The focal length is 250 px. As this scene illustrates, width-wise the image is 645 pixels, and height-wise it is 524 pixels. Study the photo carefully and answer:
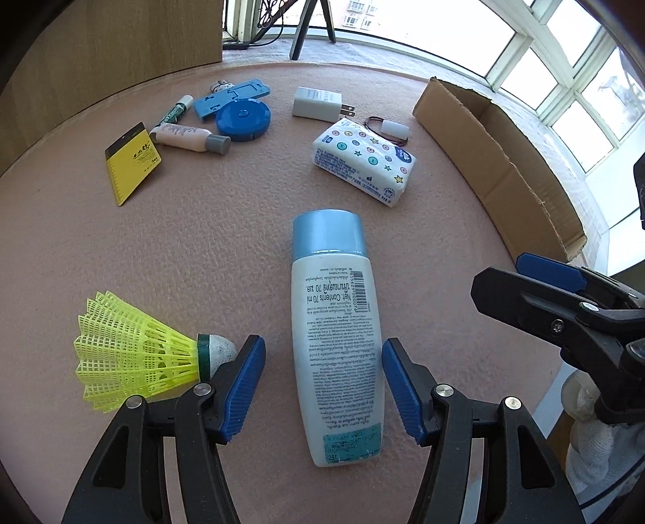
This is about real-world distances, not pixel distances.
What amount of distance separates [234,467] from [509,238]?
0.302 meters

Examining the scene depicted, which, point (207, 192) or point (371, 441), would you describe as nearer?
point (371, 441)

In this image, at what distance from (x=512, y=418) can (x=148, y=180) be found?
25.9 centimetres

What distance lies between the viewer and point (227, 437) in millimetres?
61

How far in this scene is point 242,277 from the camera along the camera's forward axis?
0.145 m

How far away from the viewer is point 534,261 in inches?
5.22

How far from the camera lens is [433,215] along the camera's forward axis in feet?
0.655

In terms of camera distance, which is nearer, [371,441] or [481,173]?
[371,441]

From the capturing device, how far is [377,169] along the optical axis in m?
0.166

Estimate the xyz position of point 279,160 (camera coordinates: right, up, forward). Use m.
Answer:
(-0.036, 0.094, 0.185)

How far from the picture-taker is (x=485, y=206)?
0.221 meters

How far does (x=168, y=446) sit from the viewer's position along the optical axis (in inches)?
3.83

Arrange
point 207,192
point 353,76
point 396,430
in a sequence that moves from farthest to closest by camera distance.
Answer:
point 353,76, point 207,192, point 396,430

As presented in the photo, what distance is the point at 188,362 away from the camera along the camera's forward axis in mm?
98

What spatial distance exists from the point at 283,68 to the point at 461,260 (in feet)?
1.104

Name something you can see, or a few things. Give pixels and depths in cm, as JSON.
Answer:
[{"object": "pink desk", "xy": [201, 250], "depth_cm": 14.5}, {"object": "yellow card", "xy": [132, 161], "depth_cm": 15.0}, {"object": "white lotion bottle", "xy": [336, 346], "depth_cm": 11.4}, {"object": "small pink tube", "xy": [187, 137], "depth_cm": 15.7}, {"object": "tissue pack", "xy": [363, 167], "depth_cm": 16.7}, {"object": "white charger plug", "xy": [316, 104], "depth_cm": 19.9}]

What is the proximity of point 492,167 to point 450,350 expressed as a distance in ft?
0.609

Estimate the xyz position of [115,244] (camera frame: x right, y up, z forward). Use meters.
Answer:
(-0.150, 0.022, 0.131)
